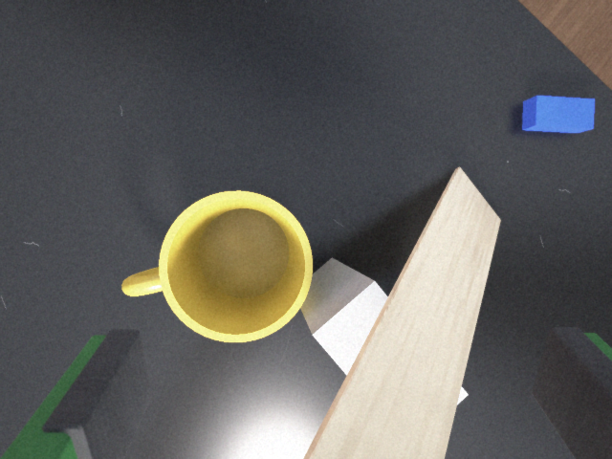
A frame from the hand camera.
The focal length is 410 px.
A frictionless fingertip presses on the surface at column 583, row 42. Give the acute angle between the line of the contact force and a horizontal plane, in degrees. 90°
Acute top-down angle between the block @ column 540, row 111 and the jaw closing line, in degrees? 2°
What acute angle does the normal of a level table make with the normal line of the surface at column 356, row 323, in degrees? 0°
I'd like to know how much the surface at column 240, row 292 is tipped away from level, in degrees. 1°
